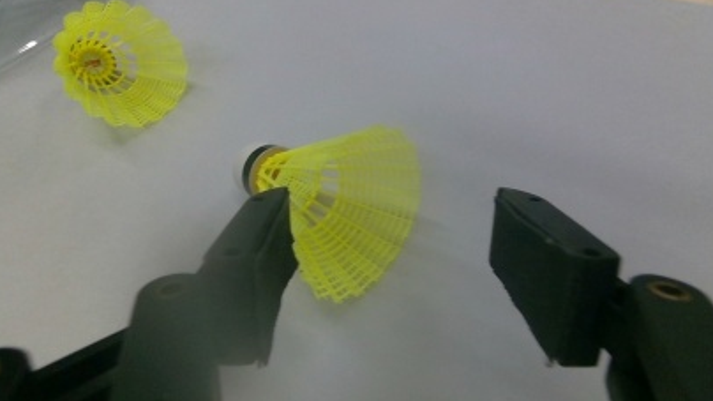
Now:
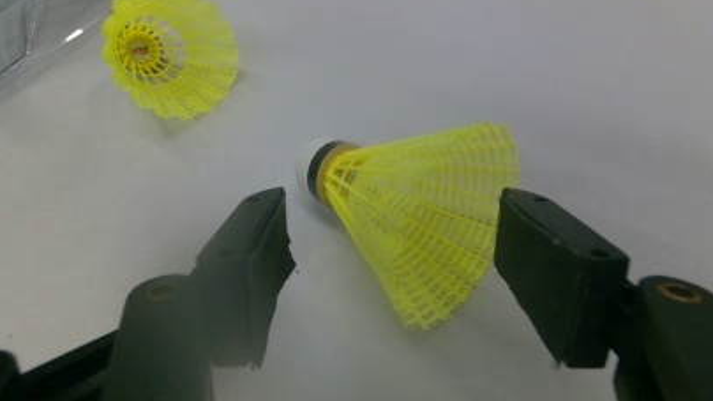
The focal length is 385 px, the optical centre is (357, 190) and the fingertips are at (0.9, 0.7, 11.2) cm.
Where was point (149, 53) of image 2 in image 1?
[101, 66]
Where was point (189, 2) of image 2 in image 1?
[140, 20]
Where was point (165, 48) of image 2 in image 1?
[117, 61]
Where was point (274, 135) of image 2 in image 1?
[218, 140]
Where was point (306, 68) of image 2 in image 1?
[250, 80]
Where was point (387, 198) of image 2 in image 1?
[307, 192]
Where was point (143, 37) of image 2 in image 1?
[96, 51]
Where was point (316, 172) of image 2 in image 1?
[249, 172]
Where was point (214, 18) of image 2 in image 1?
[164, 35]
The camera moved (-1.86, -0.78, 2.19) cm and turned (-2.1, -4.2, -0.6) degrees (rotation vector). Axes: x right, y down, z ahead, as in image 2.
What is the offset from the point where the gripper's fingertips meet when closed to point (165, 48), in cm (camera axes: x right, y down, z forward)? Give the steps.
Same point in image 1: (117, 61)
Lens distortion: small
Without the rotation = (117, 61) rotated by (2.1, 4.2, 0.6) degrees = (153, 49)
Parallax in x = 153 - 165 = -12 px
Pixels from centre = 153 - 357 = -204 px
Depth = (focal length * move right - pixels from centre * move ahead) / parallax = (385 * (-1.86) - (-204) * 2.19) / (-12) = (-716.1 - (-446.76)) / (-12) = -269.34 / (-12) = 22.4 cm
Right of the camera = (x - centre x) * depth / focal length = (165 - 357) * 22.4 / 385 = -11.2 cm
Down from the camera = (y - centre y) * depth / focal length = (48 - 190) * 22.4 / 385 = -8.3 cm
Offset = (right, down, depth) - fingertips = (-11.2, -8.3, 22.4) - (0.9, 0.7, 11.2) = (-12.1, -9.0, 11.2) cm
If I closed now, would that point be between the fingertips? no
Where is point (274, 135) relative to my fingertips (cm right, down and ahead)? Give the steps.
Same point in image 1: (218, 140)
Lens distortion: small
Without the rotation = (218, 140) rotated by (2.1, 4.2, 0.6) degrees = (249, 126)
Parallax in x = 249 - 274 = -25 px
Pixels from centre = 249 - 357 = -108 px
Depth = (focal length * move right - pixels from centre * move ahead) / parallax = (385 * (-1.86) - (-108) * 2.19) / (-25) = (-716.1 - (-236.52)) / (-25) = -479.58 / (-25) = 19.2 cm
Right of the camera = (x - centre x) * depth / focal length = (274 - 357) * 19.2 / 385 = -4.1 cm
Down from the camera = (y - centre y) * depth / focal length = (135 - 190) * 19.2 / 385 = -2.7 cm
Offset = (right, down, depth) - fingertips = (-4.1, -2.7, 19.2) - (0.9, 0.7, 11.2) = (-5.0, -3.4, 8.0) cm
If I closed now, would that point be between the fingertips? no
